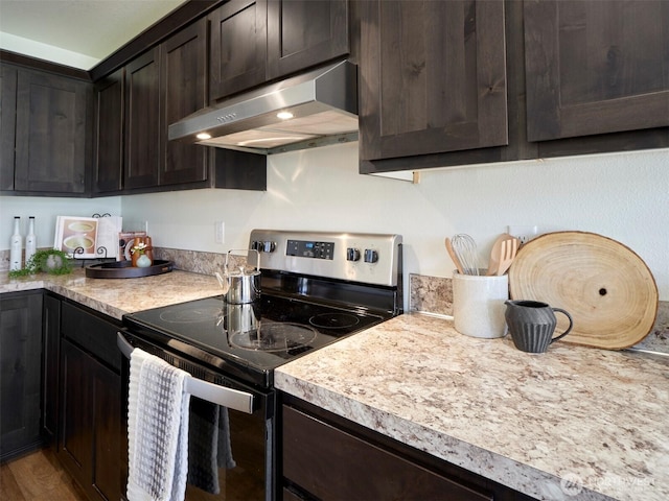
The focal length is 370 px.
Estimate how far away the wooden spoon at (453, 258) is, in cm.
113.3
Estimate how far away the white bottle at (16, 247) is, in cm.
231.1
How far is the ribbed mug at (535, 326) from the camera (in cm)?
90.7
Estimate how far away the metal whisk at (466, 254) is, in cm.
118.5
